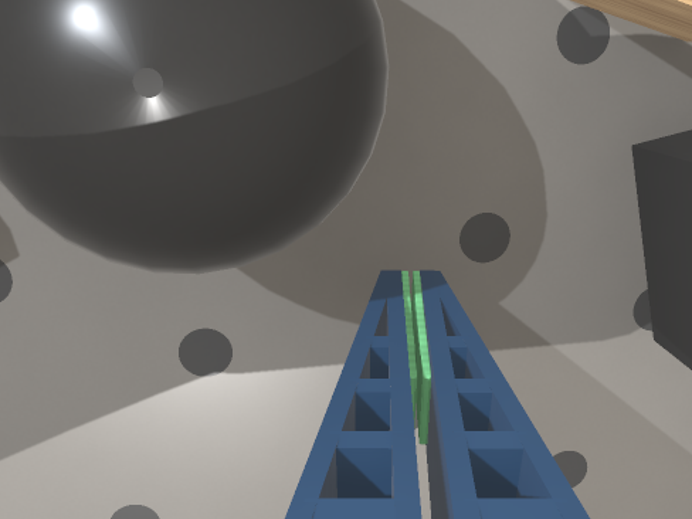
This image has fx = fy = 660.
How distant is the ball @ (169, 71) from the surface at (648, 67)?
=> Approximately 11.0 cm
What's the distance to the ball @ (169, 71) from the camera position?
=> Approximately 7.2 cm
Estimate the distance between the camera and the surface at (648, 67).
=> Approximately 13.8 cm
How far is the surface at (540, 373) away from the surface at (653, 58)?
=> Approximately 7.7 cm
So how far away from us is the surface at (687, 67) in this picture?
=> Approximately 13.9 cm
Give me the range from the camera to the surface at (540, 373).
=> Approximately 15.9 cm
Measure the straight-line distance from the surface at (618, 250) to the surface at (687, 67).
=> Approximately 4.3 cm
